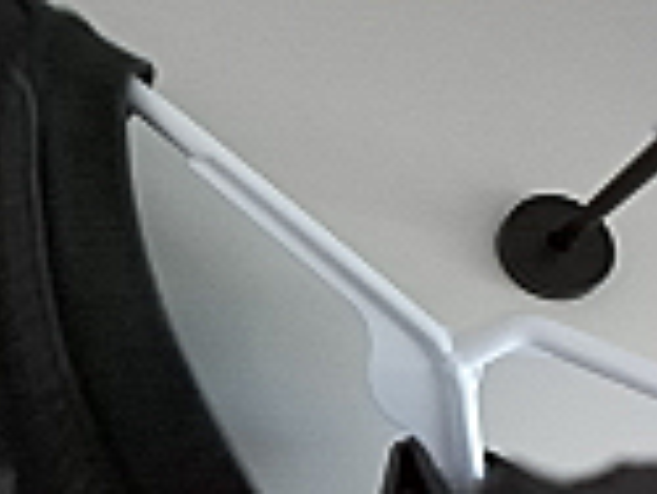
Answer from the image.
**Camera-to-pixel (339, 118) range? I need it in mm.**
I'd estimate 194 millimetres.

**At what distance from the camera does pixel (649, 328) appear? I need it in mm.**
172 millimetres from the camera.

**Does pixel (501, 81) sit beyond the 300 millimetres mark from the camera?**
nope

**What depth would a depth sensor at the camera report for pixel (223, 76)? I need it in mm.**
It's roughly 203 millimetres from the lens.

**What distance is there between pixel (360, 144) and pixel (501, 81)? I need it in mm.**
Best guess: 68 millimetres.

